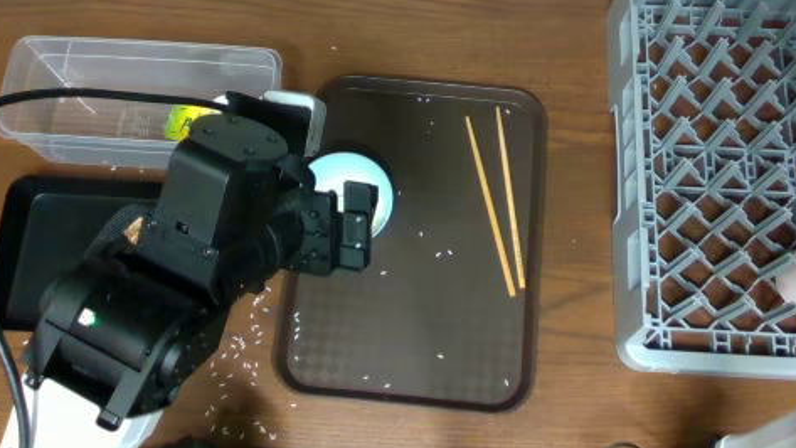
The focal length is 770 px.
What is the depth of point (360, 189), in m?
0.553
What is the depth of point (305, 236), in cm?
55.1
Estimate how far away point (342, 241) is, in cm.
56.6
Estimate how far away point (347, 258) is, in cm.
56.9
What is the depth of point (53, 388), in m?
0.394
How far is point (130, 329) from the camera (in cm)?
39.5
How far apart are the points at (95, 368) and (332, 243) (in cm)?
19.4
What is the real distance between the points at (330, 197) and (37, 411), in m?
0.224
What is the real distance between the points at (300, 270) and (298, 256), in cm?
1.1
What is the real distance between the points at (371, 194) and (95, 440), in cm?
24.4
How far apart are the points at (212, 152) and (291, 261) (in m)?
0.161
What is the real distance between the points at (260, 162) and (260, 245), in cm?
8.8
